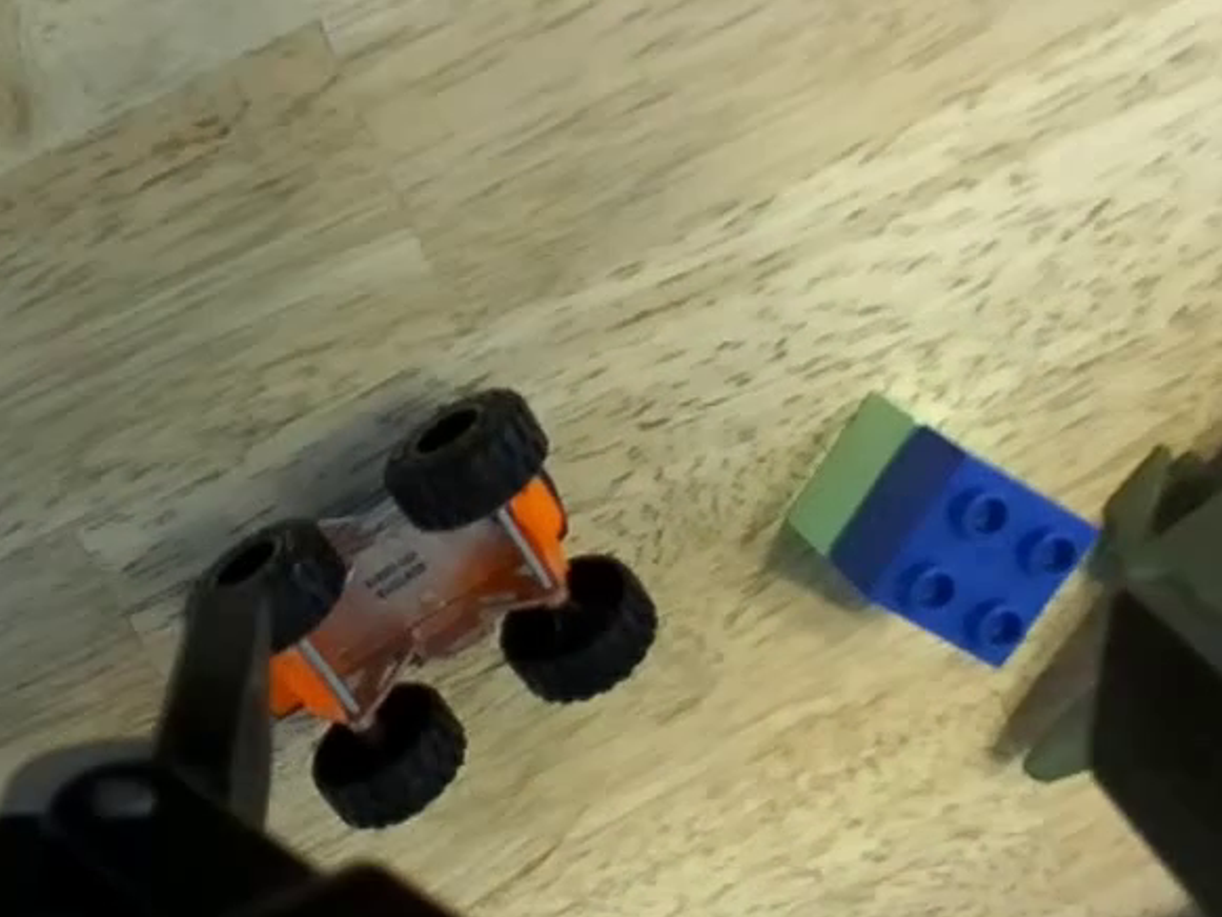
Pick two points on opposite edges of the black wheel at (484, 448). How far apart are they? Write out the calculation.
Actual size ≈ 2.6 cm
Edges: (404, 512), (531, 412)
Size in the image = √((531 - 404)² + (512 - 412)²) = 162 px
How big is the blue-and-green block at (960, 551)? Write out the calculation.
Actual size ≈ 4.9 cm
Edges: (821, 466), (1047, 604)
Size in the image = √((1047 - 821)² + (604 - 466)²) = 265 px
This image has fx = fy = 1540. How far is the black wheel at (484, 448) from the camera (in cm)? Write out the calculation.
Depth = focal length × actual size / size in the image = 1540 × 2.6 / 162 = 24.7 cm
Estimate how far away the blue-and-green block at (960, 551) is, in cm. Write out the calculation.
Depth = focal length × actual size / size in the image = 1540 × 4.9 / 265 = 28.5 cm
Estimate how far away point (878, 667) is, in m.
0.327
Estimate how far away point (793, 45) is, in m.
0.277
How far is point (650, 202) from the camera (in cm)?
28.5
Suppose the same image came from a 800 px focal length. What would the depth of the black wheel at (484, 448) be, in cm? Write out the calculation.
Depth = focal length × actual size / size in the image = 800 × 2.6 / 162 = 12.8 cm
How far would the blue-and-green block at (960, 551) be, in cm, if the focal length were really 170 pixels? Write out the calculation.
Depth = focal length × actual size / size in the image = 170 × 4.9 / 265 = 3.1 cm
